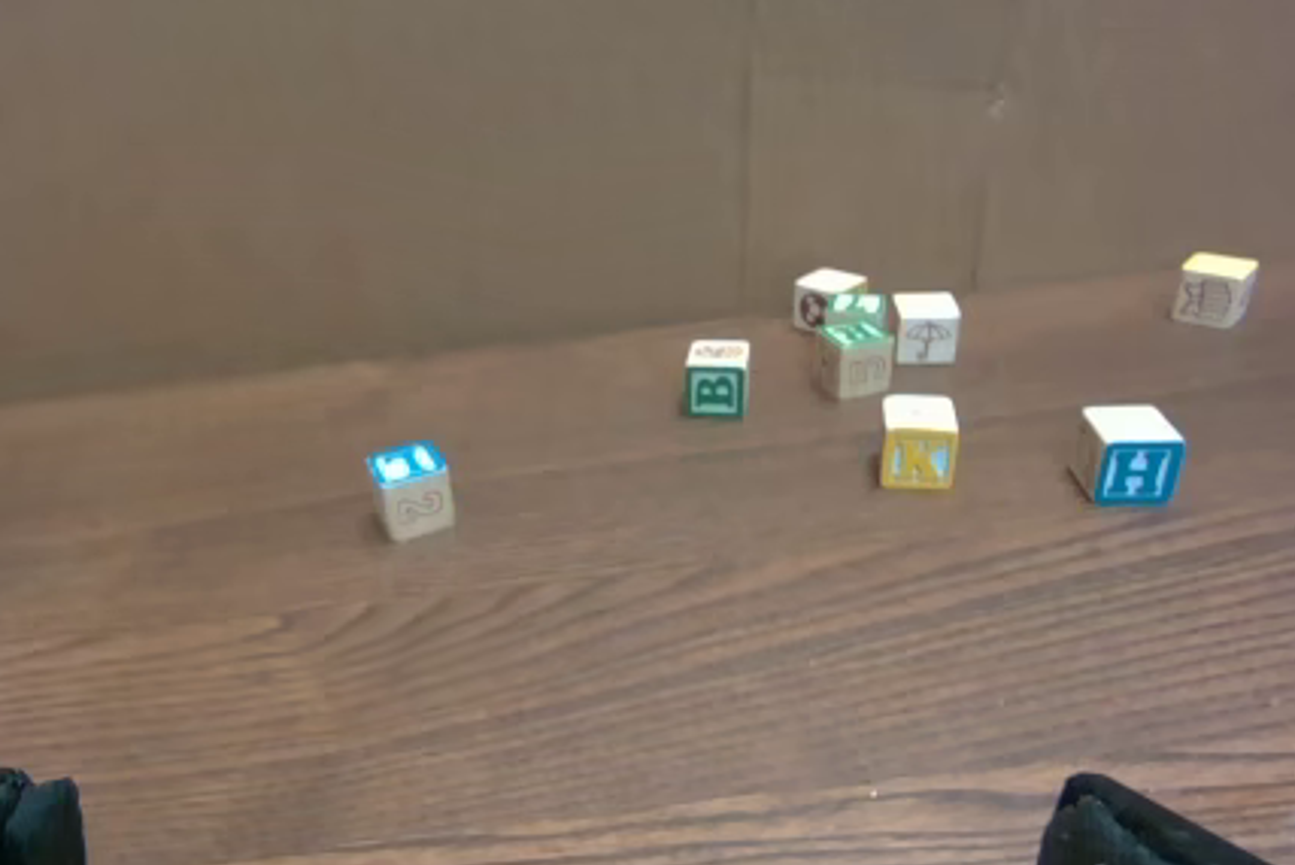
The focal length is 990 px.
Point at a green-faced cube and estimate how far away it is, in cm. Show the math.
Location: (717, 356)
Opposite edges: (717, 341), (717, 417)
Size in the image = 417 − 341 = 76 px
Physical size ≈ 3.9 cm
Distance from the camera = focal length × physical size ÷ size in the image = 990 × 3.9 ÷ 76 = 50.8 cm
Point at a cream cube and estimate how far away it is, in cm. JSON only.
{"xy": [1217, 283], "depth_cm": 53.2}
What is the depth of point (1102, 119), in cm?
57.7
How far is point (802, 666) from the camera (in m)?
0.348
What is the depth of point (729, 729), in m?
0.326
